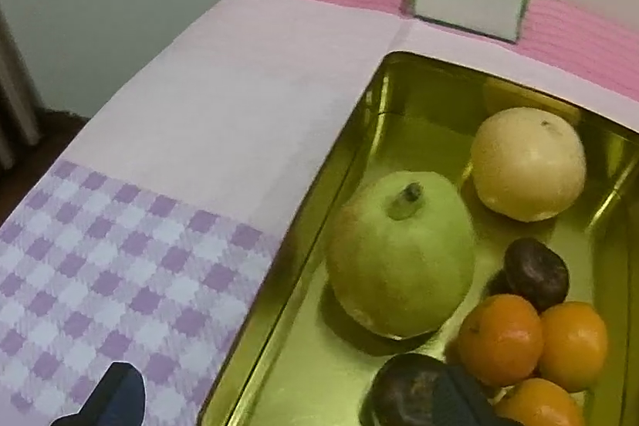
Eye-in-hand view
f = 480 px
Hey, how would you shift the pale yellow pear near (x=529, y=163) so it ends up where the toffee tin near (x=277, y=339) is? Use the camera's left/right, up/down and forward/back. Round it.
Left by 5 inches / down by 3 inches / back by 0 inches.

For the toffee tin near (x=277, y=339) to end up at the big green guava, does it shift right or left?
Right.

In the image, should the big green guava move up or down to reach the pale yellow pear?
Up.

Based on the photo, is the big green guava too wide to grip with fingers that open to 1 inch? Reply YES or NO.
YES.

